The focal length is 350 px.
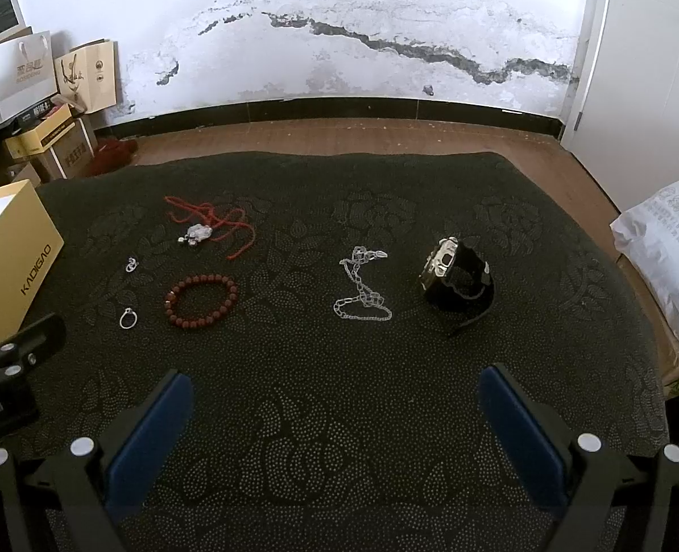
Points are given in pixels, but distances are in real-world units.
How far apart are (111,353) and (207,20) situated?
1.512 meters

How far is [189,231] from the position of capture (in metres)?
0.359

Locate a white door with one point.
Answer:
(677, 25)

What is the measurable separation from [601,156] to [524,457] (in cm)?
171.1

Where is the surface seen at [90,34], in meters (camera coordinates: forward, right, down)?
(1.045, -1.203, -1.162)

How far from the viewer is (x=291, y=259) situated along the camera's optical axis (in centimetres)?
33.7

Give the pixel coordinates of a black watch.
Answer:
[458, 279]

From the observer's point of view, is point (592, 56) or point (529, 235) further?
point (592, 56)

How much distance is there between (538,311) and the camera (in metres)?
0.295

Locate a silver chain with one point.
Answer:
[363,292]

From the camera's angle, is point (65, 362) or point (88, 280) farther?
point (88, 280)

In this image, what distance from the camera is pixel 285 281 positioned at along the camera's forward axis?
1.049 feet

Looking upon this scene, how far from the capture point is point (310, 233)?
362 mm

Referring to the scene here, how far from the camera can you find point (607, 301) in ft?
0.983

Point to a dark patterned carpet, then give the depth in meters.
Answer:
(336, 442), 0.225 meters

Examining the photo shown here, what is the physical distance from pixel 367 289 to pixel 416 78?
1.446 m

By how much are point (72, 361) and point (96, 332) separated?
40mm

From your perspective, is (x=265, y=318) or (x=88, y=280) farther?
(x=88, y=280)

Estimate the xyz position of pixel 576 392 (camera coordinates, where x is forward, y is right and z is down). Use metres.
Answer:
(0.237, 0.204, 0.100)

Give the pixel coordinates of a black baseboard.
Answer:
(336, 107)

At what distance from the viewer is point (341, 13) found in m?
1.164

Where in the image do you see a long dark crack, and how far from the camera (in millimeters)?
(420, 52), 1291 millimeters

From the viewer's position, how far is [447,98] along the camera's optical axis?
1452 millimetres
